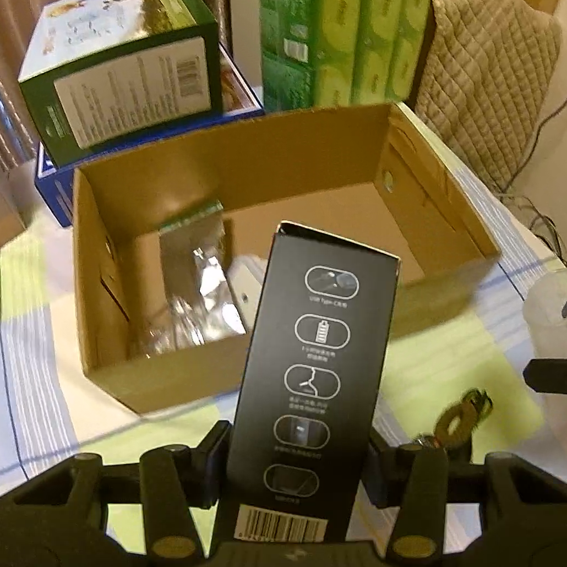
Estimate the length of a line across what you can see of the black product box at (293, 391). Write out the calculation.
Physical span ~ 4.1 cm
Edge pixels: (243, 382), (374, 407)
Span in pixels = sqrt((374 - 243)**2 + (407 - 382)**2) = 133 px
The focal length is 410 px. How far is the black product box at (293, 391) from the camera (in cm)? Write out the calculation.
Distance from the camera = focal length * physical span / span in pixels = 410 * 4.1 / 133 = 12.6 cm
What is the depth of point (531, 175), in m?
0.888
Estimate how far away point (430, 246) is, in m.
0.411
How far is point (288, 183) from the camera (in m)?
0.453
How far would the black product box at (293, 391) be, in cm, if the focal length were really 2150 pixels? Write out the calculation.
Distance from the camera = focal length * physical span / span in pixels = 2150 * 4.1 / 133 = 66.3 cm
